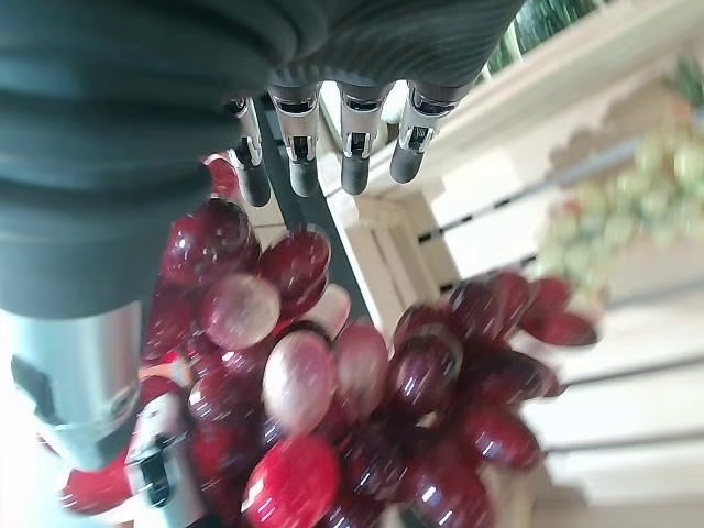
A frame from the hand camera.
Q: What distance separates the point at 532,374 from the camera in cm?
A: around 13.7 cm
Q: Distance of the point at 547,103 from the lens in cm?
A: around 31.3 cm
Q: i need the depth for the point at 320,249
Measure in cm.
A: around 14.0 cm
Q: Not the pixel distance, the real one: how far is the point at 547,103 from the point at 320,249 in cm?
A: around 29.9 cm
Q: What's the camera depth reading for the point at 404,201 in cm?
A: around 46.8 cm
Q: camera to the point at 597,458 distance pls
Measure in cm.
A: around 41.5 cm
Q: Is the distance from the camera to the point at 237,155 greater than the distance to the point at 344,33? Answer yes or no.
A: yes
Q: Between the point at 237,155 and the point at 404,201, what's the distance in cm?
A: around 36.7 cm
